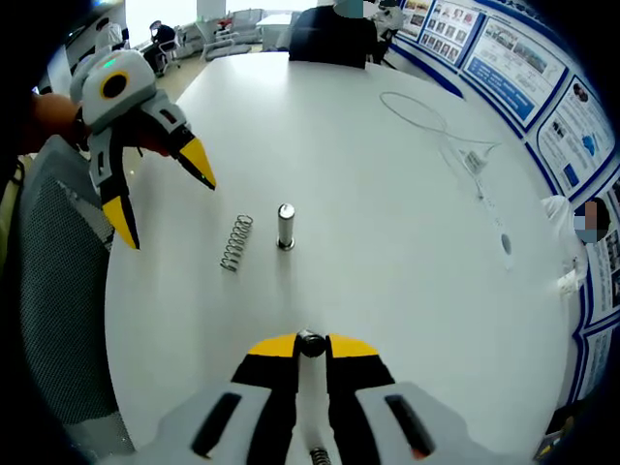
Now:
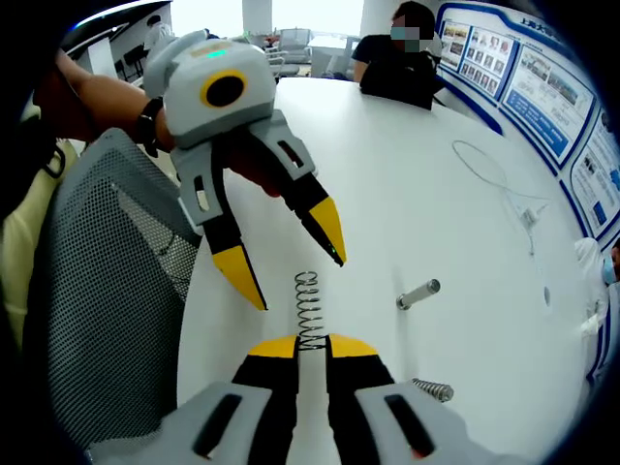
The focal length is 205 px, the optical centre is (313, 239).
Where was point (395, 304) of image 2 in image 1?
[278, 245]
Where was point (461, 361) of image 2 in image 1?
[376, 313]
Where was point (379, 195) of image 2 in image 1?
[274, 144]
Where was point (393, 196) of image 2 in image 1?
[291, 143]
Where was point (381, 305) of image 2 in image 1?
[261, 247]
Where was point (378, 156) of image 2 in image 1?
[284, 111]
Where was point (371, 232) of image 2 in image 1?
[258, 178]
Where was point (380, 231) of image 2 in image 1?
[268, 176]
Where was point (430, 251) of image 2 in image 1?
[327, 190]
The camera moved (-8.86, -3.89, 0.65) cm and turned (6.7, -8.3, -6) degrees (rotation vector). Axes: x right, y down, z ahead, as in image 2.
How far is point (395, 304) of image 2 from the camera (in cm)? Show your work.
Same point in image 1: (278, 245)
Lens distortion: too large to triangulate
Depth ≈ 18.4 cm
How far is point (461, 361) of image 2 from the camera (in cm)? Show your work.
Same point in image 1: (376, 313)
Lens distortion: too large to triangulate
Depth ≈ 15.0 cm
